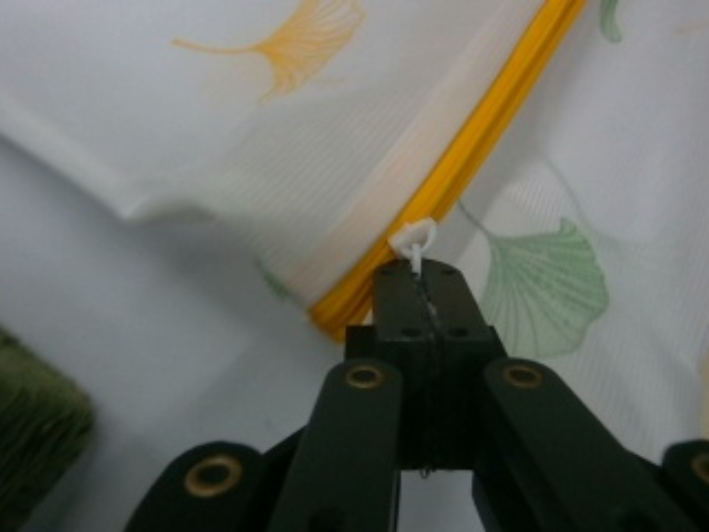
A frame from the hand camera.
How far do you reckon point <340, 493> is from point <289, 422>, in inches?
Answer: I get 3 inches.
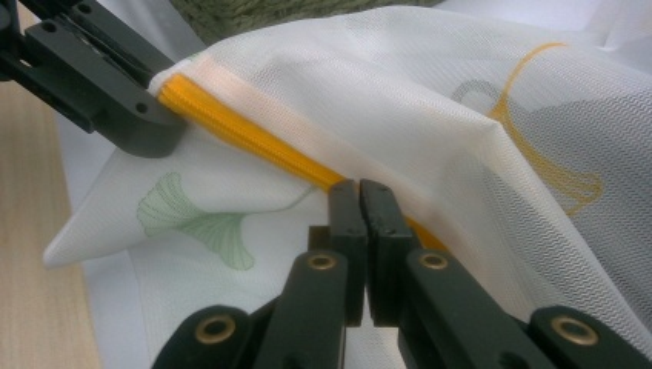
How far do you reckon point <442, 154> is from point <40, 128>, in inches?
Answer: I get 10 inches.
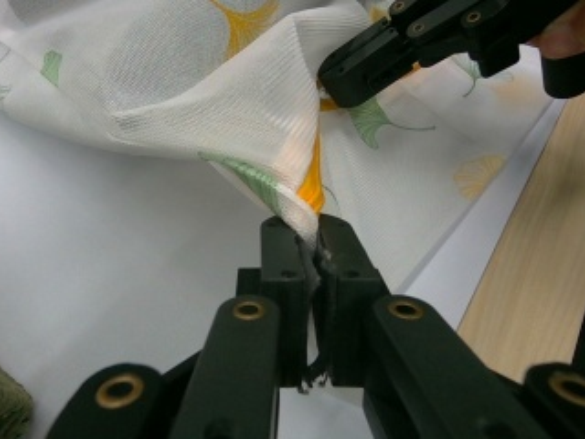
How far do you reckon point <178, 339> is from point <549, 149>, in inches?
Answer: I get 12 inches.
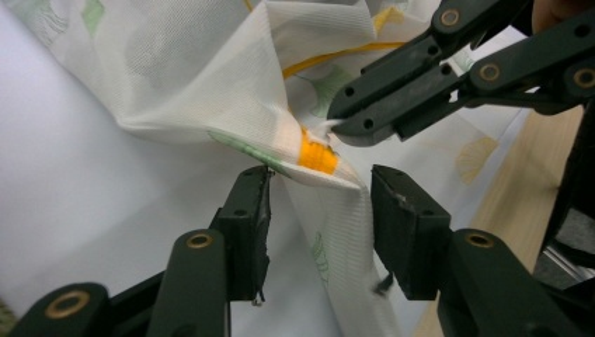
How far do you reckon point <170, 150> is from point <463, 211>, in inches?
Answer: I get 7 inches.
